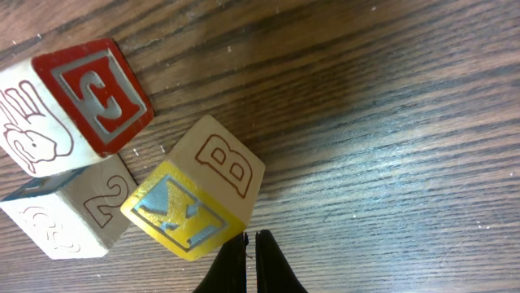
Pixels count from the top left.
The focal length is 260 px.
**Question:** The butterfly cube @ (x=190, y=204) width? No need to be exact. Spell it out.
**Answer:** three centimetres

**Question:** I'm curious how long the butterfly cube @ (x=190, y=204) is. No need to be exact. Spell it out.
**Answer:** four centimetres

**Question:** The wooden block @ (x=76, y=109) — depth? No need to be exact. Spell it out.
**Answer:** seven centimetres

